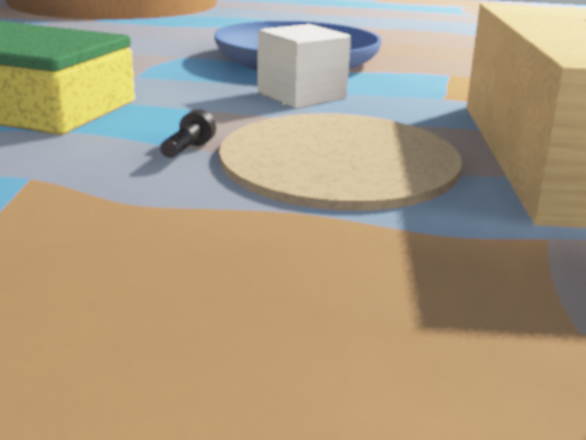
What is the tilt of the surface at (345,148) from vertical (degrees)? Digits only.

90

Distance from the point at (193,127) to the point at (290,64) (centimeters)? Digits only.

8.0

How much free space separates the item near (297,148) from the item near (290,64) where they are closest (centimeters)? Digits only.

2.1

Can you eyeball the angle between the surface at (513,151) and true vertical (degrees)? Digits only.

0

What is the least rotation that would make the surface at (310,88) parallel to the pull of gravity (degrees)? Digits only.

0

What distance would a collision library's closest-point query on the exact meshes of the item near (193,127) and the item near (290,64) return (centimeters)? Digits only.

6.4

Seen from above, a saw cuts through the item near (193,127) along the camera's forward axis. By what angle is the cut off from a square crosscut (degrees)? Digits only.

74

